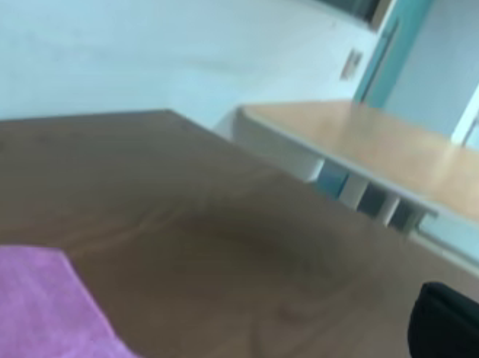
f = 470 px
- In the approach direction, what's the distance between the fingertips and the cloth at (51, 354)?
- around 7.7 in
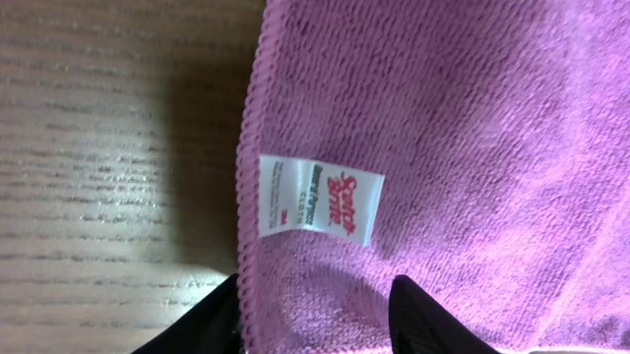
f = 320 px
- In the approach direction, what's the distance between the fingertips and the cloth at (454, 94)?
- around 0.8 in
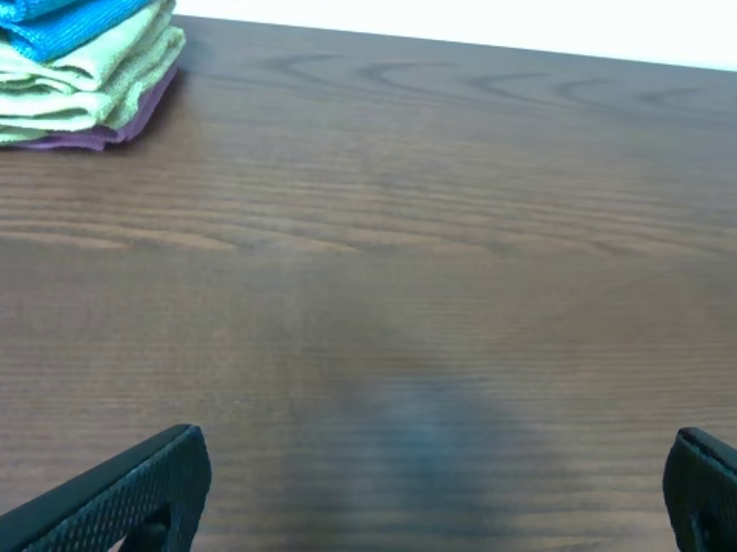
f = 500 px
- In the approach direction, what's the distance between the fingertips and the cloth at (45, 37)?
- around 9.6 in
